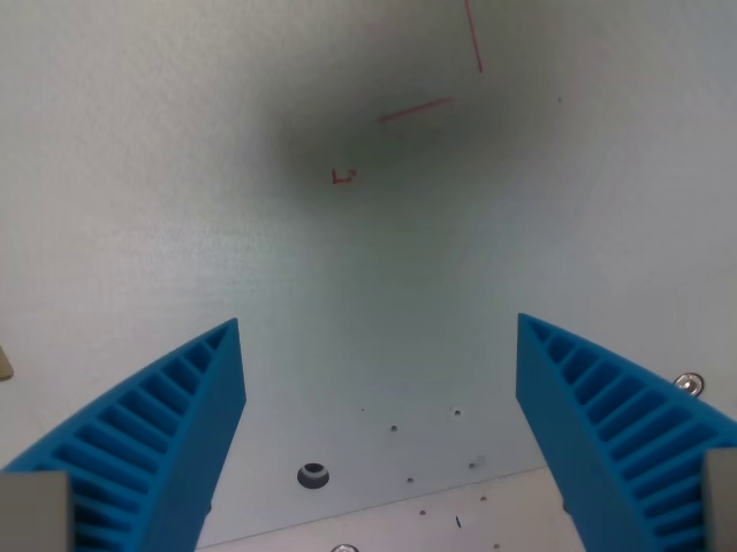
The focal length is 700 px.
Please report the distance between the lens and the spot at pixel (x=316, y=308). Measure in meters. Roughly is fine. Answer in a sentence.

From where the picture was taken, the spot at pixel (x=316, y=308) is about 0.36 metres away.

Please report the distance between the lens and the spot at pixel (x=577, y=200). Measure in meters. Roughly is fine. Answer in a sentence.

From where the picture was taken, the spot at pixel (x=577, y=200) is about 0.34 metres away.

Please report the distance between the lens and the spot at pixel (x=422, y=503). Measure in meters. Roughly is fine. Answer in a sentence.

From where the picture was taken, the spot at pixel (x=422, y=503) is about 0.41 metres away.

Please report the distance between the lens and the spot at pixel (x=252, y=464). Measure in meters. Roughly is fine. Answer in a sentence.

From where the picture was taken, the spot at pixel (x=252, y=464) is about 0.40 metres away.

